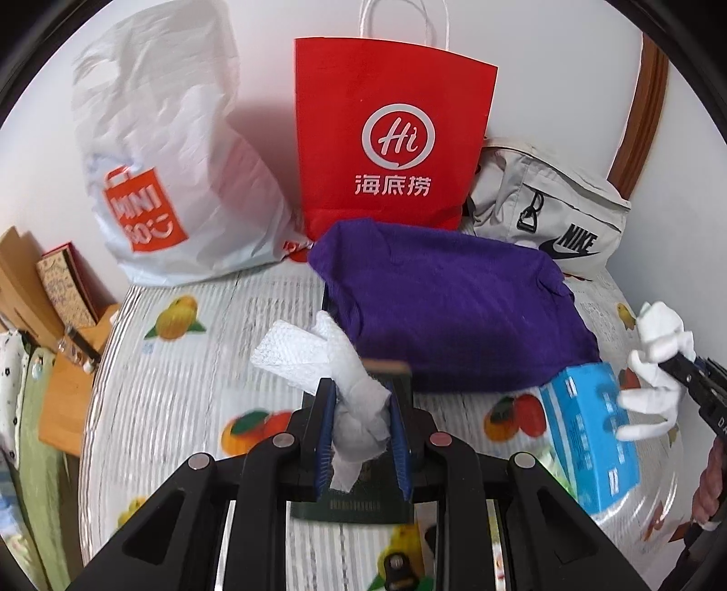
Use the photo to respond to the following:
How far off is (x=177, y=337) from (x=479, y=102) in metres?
0.44

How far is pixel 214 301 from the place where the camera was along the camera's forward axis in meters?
0.30

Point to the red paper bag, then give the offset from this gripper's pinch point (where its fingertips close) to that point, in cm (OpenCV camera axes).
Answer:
[391,132], offset (3.6, -23.9, 13.0)

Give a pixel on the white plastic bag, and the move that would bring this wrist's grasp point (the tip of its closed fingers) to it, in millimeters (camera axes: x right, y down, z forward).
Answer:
(168, 182), offset (-165, -151, 50)

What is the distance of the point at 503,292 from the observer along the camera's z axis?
338 mm

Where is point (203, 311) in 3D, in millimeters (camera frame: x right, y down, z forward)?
(-183, -6, 292)

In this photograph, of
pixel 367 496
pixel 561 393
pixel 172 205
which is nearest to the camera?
pixel 367 496

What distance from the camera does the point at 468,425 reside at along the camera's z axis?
0.781ft

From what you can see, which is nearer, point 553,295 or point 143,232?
point 143,232

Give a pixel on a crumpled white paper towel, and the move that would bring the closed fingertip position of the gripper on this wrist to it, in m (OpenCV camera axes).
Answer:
(314, 346), offset (-0.022, -0.020, 0.007)

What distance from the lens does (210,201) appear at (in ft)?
0.70

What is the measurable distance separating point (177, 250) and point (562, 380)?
0.42m

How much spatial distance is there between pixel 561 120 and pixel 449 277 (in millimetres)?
427

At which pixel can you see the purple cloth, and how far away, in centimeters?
(450,309), 31.5 centimeters

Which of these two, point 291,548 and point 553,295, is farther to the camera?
point 553,295

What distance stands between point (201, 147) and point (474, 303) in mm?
335

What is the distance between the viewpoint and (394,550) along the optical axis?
0.17 metres

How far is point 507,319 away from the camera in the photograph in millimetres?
313

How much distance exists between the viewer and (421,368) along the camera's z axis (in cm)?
23.1

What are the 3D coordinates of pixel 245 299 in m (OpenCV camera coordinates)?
(-0.133, -0.019, 0.307)

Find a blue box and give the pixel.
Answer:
[591,432]

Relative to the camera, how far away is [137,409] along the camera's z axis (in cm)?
21.2

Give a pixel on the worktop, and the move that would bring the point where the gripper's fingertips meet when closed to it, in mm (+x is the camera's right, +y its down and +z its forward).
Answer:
[191,378], offset (-171, 28, 113)
